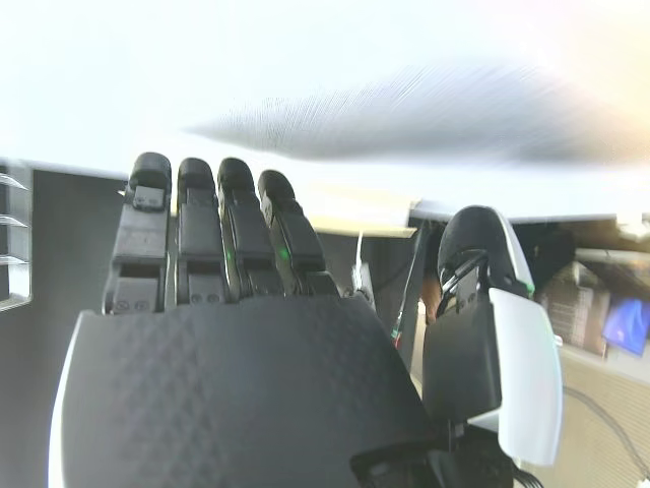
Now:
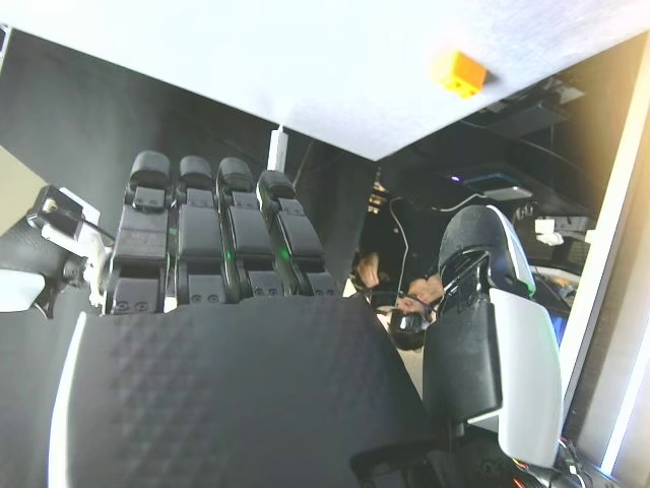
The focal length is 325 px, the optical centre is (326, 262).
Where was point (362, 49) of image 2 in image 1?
[608, 173]
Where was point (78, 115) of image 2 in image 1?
[109, 226]
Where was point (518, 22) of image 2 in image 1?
out of view
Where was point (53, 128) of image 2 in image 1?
[85, 251]
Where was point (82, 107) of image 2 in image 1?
[111, 215]
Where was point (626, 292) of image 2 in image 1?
out of view
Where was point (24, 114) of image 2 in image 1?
[49, 245]
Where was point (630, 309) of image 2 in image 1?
out of view
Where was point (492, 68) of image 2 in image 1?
out of view
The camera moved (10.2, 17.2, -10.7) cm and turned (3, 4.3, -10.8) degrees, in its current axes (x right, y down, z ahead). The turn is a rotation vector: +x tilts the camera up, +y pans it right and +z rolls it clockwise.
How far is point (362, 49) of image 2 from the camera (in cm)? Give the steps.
Match in image 1: (608, 173)
Lens distortion: too large to triangulate
Estimated depth ≈ 27.1 cm
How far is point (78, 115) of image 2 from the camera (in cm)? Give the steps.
Match in image 1: (109, 226)
Lens distortion: too large to triangulate
Estimated depth ≈ 55.2 cm
